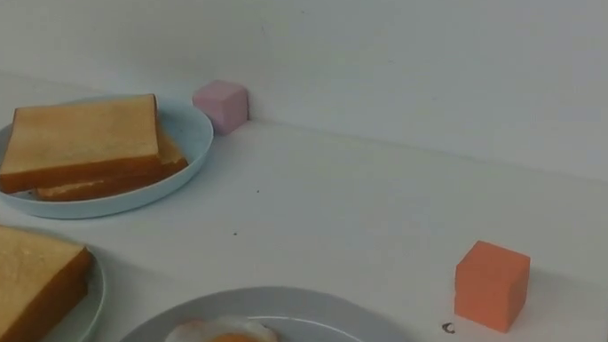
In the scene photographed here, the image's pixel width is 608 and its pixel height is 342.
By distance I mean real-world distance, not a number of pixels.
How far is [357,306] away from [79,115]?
12.67 inches

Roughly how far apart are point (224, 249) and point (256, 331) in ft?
0.343

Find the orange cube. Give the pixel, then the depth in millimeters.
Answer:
(491,286), 478 millimeters

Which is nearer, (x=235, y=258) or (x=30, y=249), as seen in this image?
(x=30, y=249)

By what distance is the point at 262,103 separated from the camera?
2.442 ft

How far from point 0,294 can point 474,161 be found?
0.377m

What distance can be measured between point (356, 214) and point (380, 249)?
4.7cm

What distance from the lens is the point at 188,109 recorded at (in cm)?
73.5

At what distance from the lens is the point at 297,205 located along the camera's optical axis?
0.626m

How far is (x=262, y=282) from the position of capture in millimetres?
545

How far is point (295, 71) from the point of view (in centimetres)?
71.0

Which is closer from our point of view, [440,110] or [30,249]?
[30,249]

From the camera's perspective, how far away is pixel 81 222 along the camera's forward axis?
62.2 cm

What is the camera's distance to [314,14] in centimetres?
67.0

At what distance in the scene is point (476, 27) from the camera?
2.007 feet

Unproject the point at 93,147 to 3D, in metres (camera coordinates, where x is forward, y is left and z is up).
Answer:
(0.647, 0.166, 0.019)

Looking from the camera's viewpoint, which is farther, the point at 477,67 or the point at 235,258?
the point at 477,67

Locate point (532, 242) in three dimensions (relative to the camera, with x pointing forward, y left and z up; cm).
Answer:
(56.6, -16.2, -5.1)
